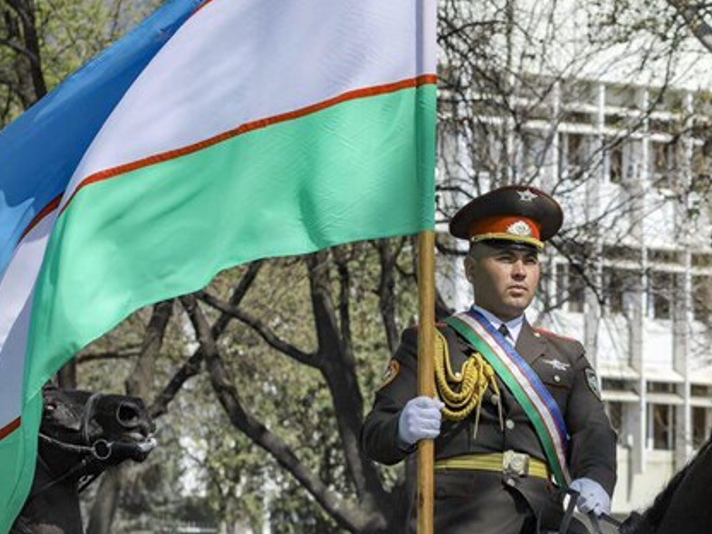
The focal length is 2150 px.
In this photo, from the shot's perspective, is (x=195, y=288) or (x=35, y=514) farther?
(x=35, y=514)

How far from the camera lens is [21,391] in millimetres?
7202

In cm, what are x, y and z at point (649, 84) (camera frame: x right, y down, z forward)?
(327, -203, 2383)

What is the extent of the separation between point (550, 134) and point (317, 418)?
22372 millimetres

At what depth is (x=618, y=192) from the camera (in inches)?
1016

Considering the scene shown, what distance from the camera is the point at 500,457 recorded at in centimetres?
750

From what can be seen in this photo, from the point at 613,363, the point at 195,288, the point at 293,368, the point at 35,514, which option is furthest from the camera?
the point at 613,363

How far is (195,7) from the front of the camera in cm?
768

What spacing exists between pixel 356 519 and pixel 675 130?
18.4 ft

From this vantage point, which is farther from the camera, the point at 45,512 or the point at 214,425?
the point at 214,425

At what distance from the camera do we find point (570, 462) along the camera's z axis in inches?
298

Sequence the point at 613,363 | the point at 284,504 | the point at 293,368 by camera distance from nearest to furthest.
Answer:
the point at 293,368, the point at 284,504, the point at 613,363

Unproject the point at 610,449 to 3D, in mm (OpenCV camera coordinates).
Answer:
(883, 634, 7434)

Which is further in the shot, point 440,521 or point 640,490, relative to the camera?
point 640,490

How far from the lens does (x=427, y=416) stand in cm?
684

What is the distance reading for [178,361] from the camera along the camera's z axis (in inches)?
1248

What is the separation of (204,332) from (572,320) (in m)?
30.8

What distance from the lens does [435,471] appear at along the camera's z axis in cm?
760

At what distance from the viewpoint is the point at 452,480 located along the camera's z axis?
7494 mm

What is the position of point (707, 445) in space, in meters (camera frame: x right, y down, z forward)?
(1.12, 0.57, 6.80)

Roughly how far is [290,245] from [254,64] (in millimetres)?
700

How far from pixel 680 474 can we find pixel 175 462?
1904 inches

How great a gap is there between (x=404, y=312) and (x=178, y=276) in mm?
28930
